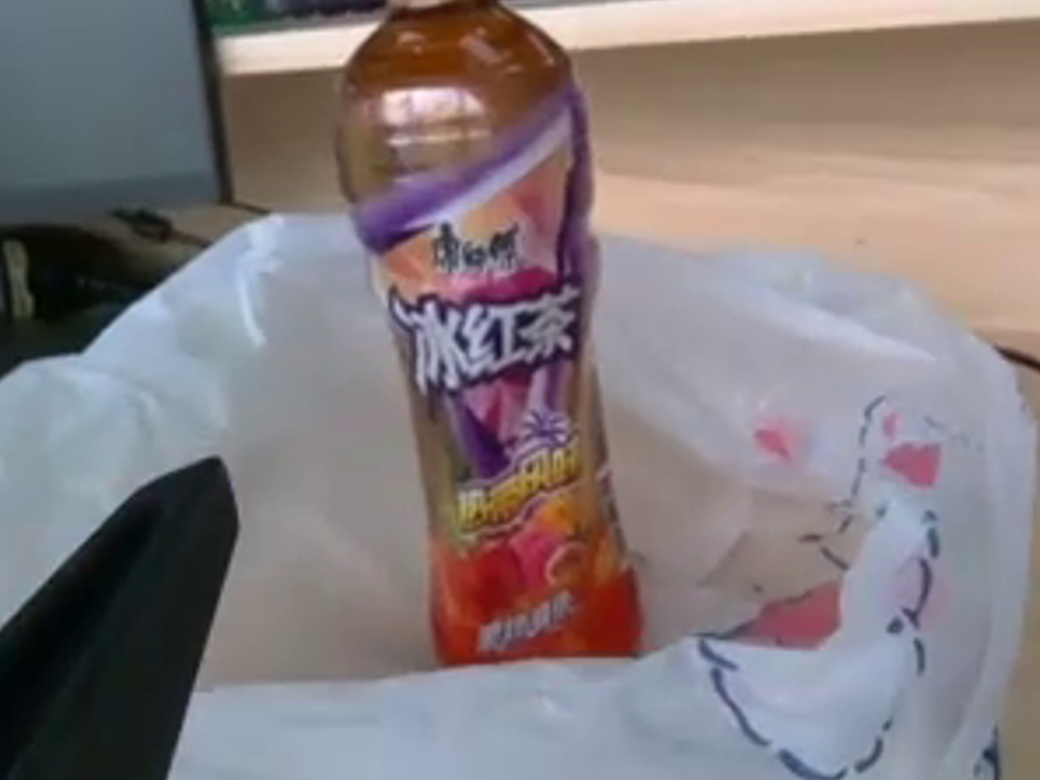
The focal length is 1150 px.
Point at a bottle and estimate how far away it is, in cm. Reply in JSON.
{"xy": [460, 99], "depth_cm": 26.7}
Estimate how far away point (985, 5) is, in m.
0.472
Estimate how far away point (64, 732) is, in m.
0.084
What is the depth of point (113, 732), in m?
0.093
